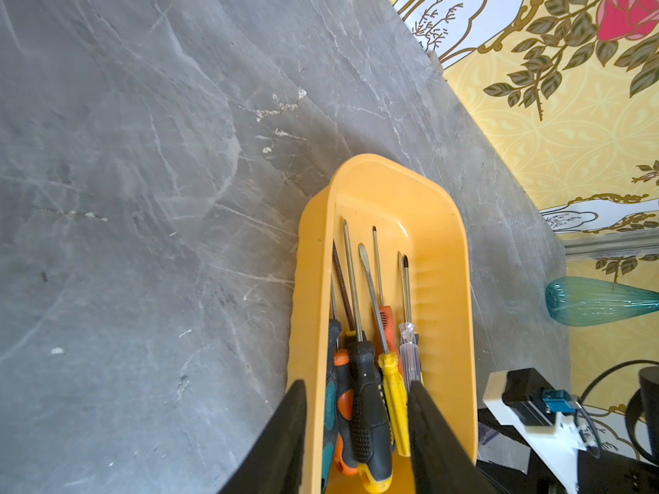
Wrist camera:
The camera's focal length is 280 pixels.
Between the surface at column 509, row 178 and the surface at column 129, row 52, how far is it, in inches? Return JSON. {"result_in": 23.2}
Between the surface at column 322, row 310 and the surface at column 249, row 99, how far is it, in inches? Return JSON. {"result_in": 6.6}
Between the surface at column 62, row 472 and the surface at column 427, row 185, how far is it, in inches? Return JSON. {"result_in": 11.2}
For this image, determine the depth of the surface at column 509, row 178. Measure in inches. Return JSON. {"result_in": 20.3}
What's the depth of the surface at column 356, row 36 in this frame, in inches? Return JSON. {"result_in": 12.2}
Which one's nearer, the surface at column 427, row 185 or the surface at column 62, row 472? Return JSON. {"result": "surface at column 62, row 472"}
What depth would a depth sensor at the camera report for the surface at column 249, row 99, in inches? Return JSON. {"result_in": 8.8}
